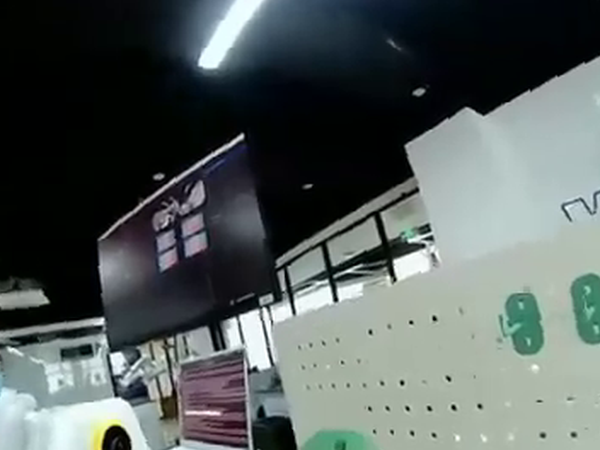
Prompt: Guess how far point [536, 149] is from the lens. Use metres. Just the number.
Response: 2.272

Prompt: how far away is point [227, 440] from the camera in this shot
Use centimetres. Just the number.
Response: 67.4

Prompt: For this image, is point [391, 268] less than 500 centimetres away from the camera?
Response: Yes

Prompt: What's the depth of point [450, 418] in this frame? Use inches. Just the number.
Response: 9.7

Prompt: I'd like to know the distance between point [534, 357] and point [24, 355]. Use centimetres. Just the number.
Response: 651.5

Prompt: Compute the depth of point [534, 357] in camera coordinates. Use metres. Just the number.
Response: 0.197

